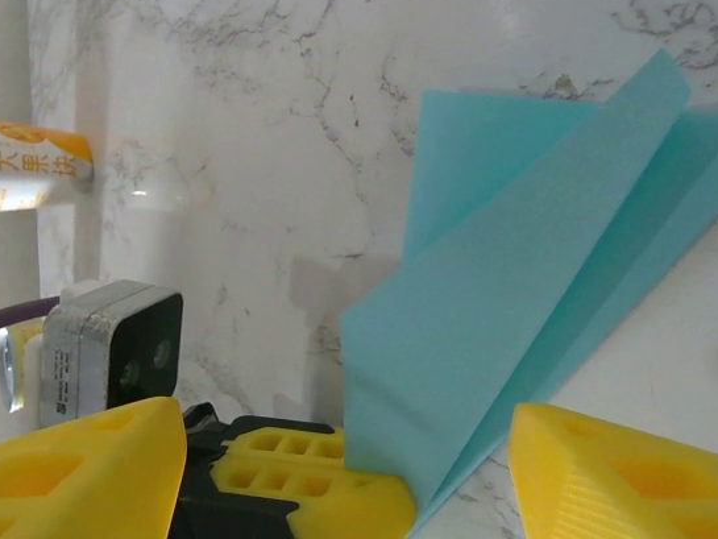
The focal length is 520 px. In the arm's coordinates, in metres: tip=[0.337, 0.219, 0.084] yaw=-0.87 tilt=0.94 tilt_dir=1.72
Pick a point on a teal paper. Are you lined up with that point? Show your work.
Teal paper: pixel (434, 341)
Spot straight below the gripper: (540, 364)
Gap right in the picture ≈ -0.023 m
Gap up in the picture ≈ 0.005 m
Picture right, in the arm's axes = (cos(yaw), sin(yaw)) = (cos(-0.87), sin(-0.87)) = (0.645, -0.764)
Picture up, in the arm's axes = (-sin(yaw), cos(yaw)) = (0.764, 0.645)
Move = gap right * picture right + gap up * picture up = -0.023 * (0.645, -0.764) + 0.005 * (0.764, 0.645) = (-0.011, 0.021) m
New position = tip + move = (0.337, 0.219) + (-0.011, 0.021) = (0.326, 0.240) m
Length of the move = sqrt((-0.011)^2 + 0.021^2) = 0.024 m
Lined up (within 0.02 m)? 0.024 >= 0.02, so no
